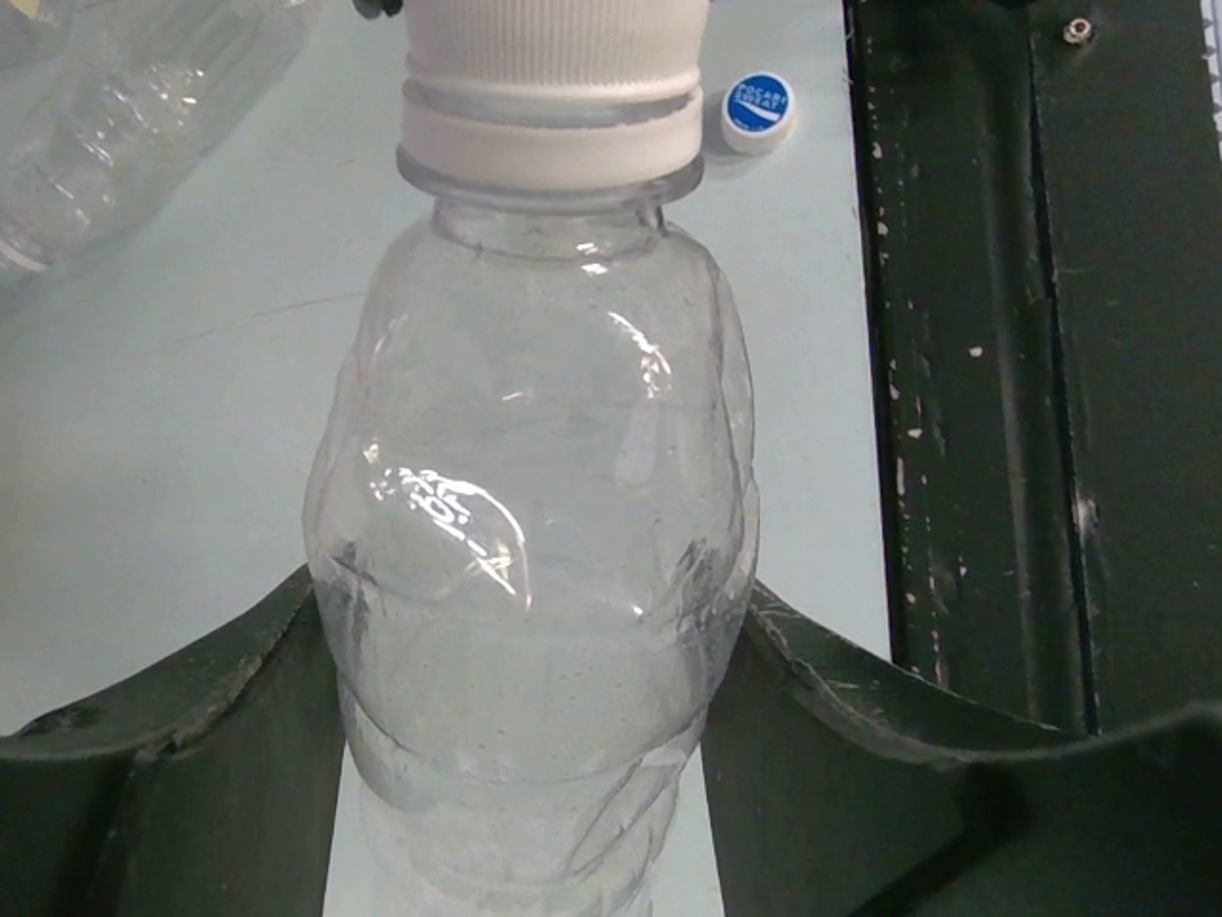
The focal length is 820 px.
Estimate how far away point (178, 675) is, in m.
0.091
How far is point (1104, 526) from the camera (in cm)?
29.5
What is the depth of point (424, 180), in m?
0.080
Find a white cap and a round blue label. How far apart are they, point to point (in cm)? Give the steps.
White cap: pixel (512, 58), depth ≈ 7.1 cm
Round blue label: pixel (755, 106), depth ≈ 33.4 cm
Offset in the image plane ≈ 14.2 cm
Depth offset = 33.4 − 7.1 = 26.3 cm
Total distance = √(offset in the image plane² + depth offset²) = √(14.2² + 26.3²) = 29.9 cm
